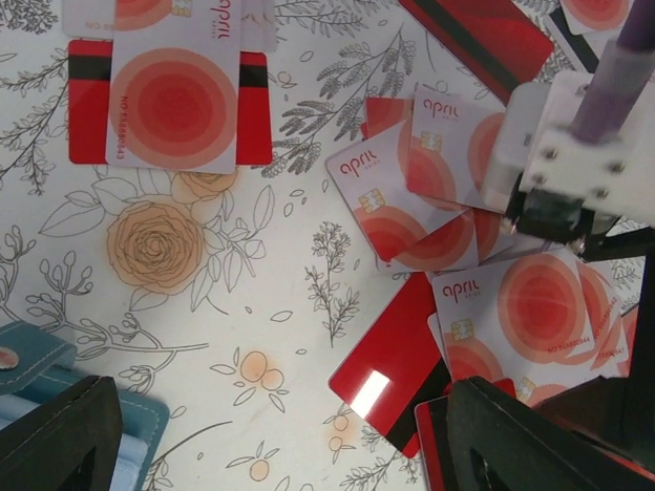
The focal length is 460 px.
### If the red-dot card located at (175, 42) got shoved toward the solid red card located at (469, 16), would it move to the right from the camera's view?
yes

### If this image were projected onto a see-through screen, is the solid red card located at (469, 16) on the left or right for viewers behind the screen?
left

